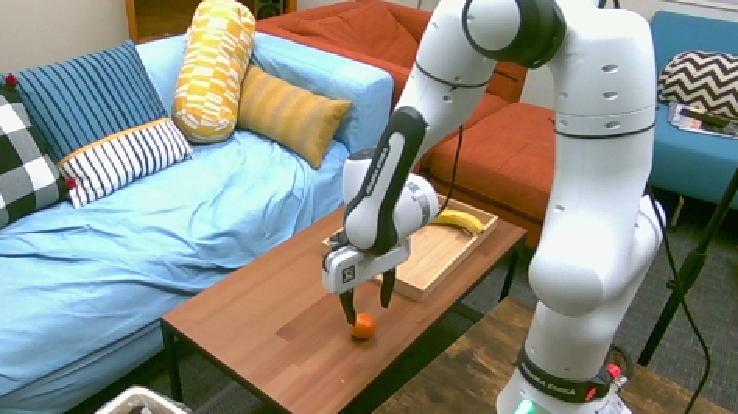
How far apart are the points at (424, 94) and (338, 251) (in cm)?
35.5
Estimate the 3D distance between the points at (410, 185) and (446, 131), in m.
0.15
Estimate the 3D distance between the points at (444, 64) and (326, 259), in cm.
41.8
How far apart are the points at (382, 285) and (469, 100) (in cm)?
47.9
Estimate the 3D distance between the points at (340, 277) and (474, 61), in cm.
46.2
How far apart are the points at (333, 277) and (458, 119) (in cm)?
37.7
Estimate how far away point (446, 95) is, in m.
0.86
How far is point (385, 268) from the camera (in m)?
1.20
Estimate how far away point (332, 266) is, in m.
1.13
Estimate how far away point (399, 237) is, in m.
0.99
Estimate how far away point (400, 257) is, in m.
1.22
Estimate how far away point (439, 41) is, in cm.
82.7
